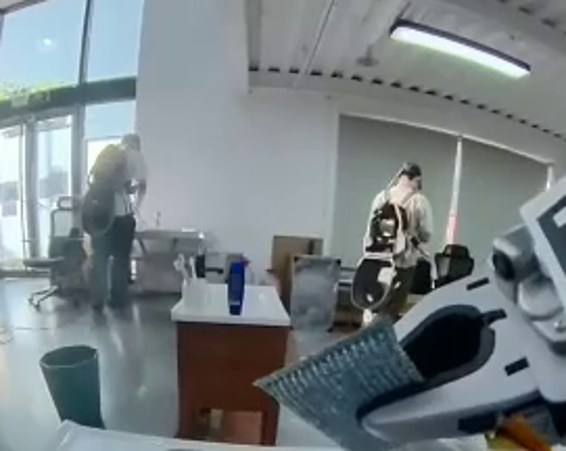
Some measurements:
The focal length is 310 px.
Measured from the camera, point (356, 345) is 0.16 meters away.
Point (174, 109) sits 3.58 meters from the camera.
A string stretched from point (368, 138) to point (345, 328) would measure 2.29 meters.
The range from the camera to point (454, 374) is 0.15 meters.
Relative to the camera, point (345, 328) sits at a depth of 3.44 meters.
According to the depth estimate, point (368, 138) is 3.97 meters from the camera.
